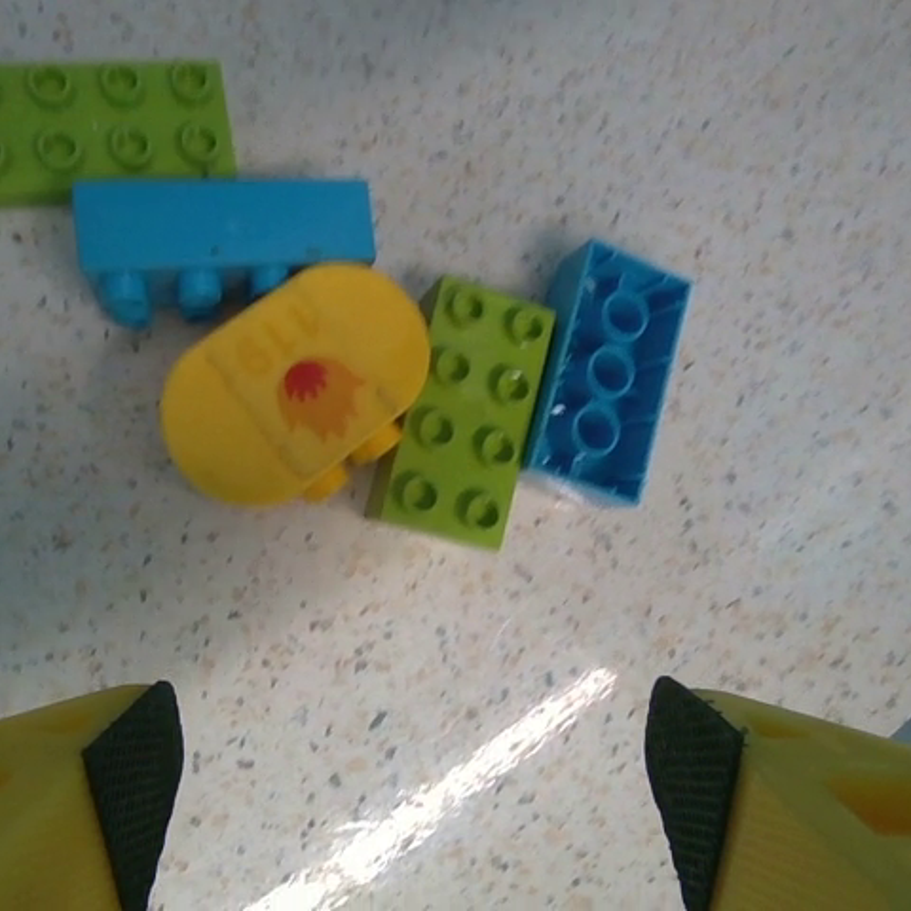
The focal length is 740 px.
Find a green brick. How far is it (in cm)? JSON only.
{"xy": [462, 410], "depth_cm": 18.0}
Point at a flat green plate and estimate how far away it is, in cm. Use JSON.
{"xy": [90, 130], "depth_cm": 17.4}
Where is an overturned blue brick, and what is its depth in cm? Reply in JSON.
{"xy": [613, 372], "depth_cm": 19.3}
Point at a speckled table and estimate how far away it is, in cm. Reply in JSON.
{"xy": [824, 171], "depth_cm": 24.2}
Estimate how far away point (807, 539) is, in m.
0.226
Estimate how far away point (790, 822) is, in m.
0.063
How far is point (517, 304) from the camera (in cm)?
18.7
